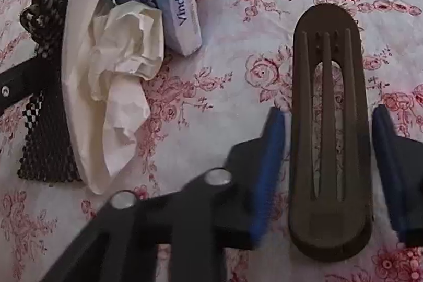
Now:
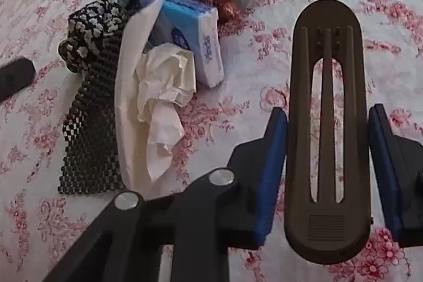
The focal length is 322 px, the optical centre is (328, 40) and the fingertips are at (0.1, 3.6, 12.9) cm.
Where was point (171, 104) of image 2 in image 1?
[134, 78]
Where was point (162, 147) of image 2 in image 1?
[121, 132]
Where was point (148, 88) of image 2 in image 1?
[102, 57]
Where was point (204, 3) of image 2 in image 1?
out of view
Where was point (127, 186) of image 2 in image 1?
[84, 180]
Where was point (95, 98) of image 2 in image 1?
[53, 73]
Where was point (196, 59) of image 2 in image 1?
[165, 19]
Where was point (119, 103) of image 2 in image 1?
[67, 77]
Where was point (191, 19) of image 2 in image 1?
out of view
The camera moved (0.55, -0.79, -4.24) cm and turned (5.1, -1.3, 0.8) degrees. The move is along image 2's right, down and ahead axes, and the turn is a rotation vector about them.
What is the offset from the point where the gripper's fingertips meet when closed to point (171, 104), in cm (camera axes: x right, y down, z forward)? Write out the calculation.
In image 1: (134, 78)
Lens distortion: too large to triangulate
Depth: about 16.7 cm
Right of the camera: about -9.0 cm
Down from the camera: about 3.7 cm
Offset = (right, down, depth) - fingertips = (-9.0, 3.7, 16.7) - (0.1, 3.6, 12.9) = (-9.1, 0.1, 3.8) cm
If I closed now, would that point be between the fingertips? no
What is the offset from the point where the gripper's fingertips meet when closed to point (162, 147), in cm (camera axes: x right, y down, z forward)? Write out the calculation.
In image 1: (121, 132)
Lens distortion: too large to triangulate
Depth: about 15.7 cm
Right of the camera: about -9.4 cm
Down from the camera: about 6.0 cm
Offset = (right, down, depth) - fingertips = (-9.4, 6.0, 15.7) - (0.1, 3.6, 12.9) = (-9.5, 2.4, 2.8) cm
If I closed now, would that point be between the fingertips? no
